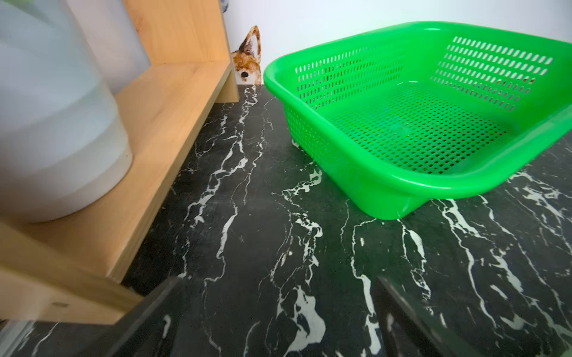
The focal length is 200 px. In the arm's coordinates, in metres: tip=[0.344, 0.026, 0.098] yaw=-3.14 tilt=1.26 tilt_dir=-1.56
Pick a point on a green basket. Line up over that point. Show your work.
Green basket: at (421, 108)
Spot straight below the gripper: (283, 327)
Error right in the image: about 0.247 m
Error up in the image: about 0.294 m
Image right, in the arm's axes = (cos(yaw), sin(yaw)) = (cos(-3.14), sin(-3.14)) = (-1.000, -0.002)
Image up, in the arm's axes = (-sin(yaw), cos(yaw)) = (0.002, -1.000)
Move = error right * image right + error up * image up = 0.247 * (-1.000, -0.002) + 0.294 * (0.002, -1.000) = (-0.246, -0.294) m
Goal = tip + move = (0.344, 0.026) + (-0.246, -0.294) = (0.098, -0.268) m
Length of the move = sqrt((-0.246)^2 + (-0.294)^2) = 0.383 m
Already lined up (within 0.02 m)? 0.383 >= 0.02, so no
